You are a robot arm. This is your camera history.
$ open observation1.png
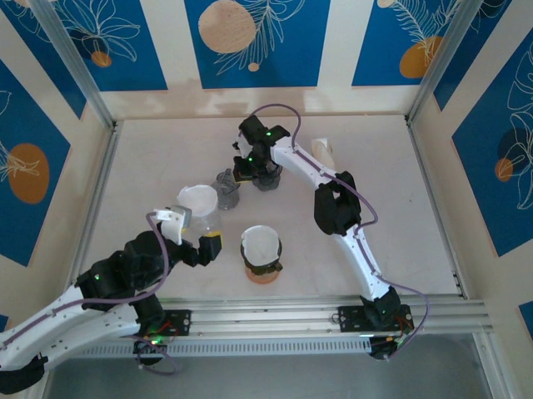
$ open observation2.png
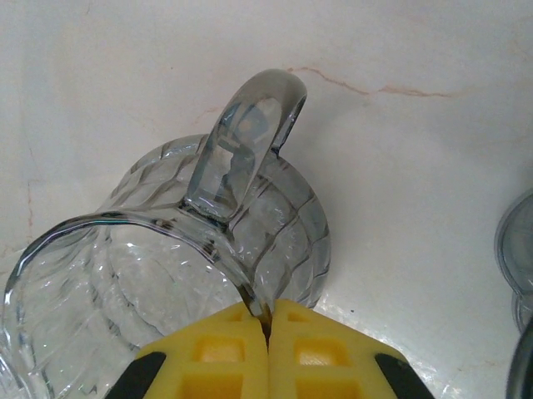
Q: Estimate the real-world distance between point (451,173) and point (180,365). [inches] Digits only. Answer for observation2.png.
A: 4.7
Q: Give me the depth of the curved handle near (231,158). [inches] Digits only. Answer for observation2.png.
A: 3.4
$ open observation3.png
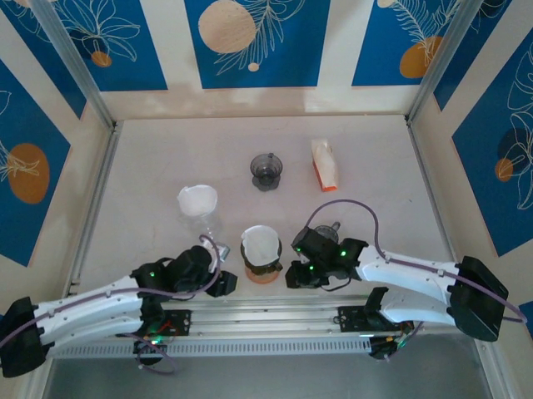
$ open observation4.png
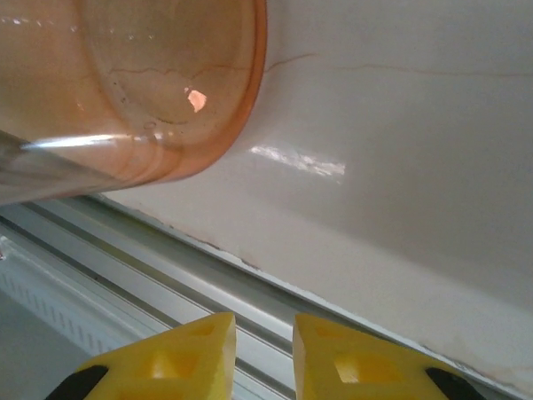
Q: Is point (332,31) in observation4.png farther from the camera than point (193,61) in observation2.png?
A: no
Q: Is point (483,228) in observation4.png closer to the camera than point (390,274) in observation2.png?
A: yes
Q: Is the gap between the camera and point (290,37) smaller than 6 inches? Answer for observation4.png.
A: yes
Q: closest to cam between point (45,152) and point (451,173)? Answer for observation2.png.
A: point (451,173)
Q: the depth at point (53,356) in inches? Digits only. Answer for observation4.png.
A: 12.7
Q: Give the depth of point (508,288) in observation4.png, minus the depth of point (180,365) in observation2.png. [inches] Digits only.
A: 1.7
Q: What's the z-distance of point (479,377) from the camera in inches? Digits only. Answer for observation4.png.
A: 4.6
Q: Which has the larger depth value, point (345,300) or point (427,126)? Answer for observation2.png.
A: point (345,300)
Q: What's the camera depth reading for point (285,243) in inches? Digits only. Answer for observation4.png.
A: 5.4
